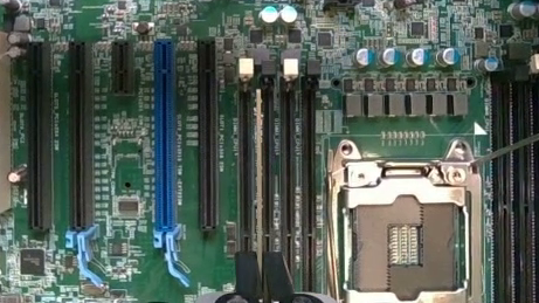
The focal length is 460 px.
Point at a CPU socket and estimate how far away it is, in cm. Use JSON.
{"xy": [402, 241], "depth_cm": 22.4}
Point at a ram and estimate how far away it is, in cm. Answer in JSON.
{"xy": [258, 159], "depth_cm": 22.3}
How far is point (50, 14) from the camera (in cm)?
22.7
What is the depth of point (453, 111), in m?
0.22
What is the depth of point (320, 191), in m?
0.23
